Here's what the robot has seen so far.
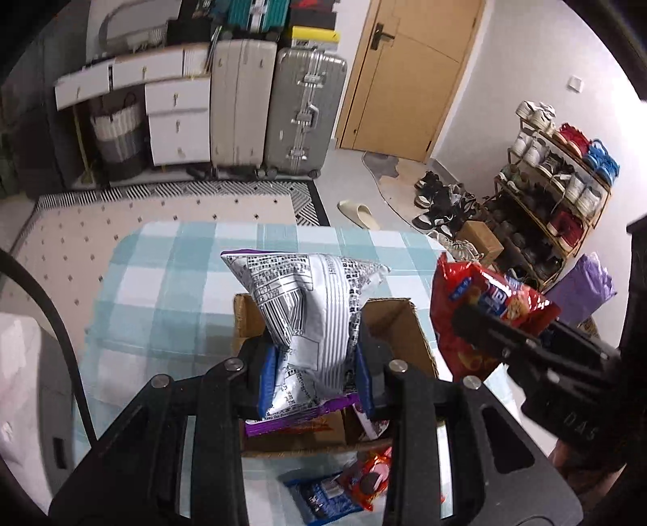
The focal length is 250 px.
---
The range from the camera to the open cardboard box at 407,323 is 10.8 inches.
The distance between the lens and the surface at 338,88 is 44.5 inches.
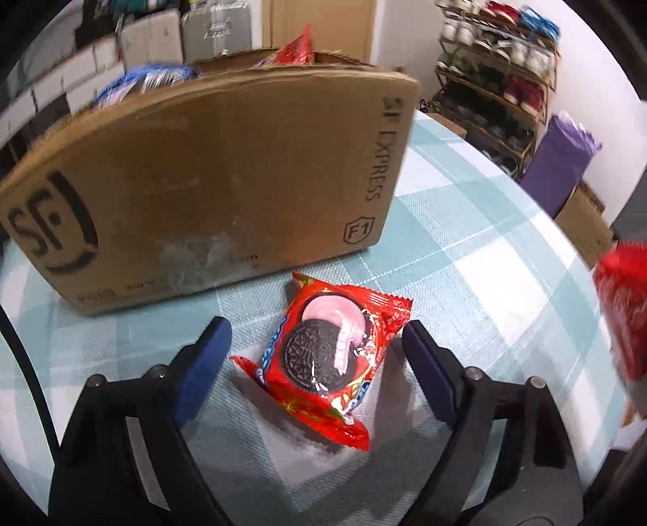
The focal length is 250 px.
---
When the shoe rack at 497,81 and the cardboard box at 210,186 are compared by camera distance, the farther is the shoe rack.
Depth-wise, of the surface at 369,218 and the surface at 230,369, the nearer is the surface at 230,369.
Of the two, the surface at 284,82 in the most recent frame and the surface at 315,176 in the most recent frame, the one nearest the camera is the surface at 284,82 in the most recent frame.
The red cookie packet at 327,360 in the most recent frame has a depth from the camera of 3.8 inches.
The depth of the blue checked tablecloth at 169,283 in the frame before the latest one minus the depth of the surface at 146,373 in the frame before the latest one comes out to 4.2 inches.
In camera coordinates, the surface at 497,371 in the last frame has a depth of 4.4 inches.
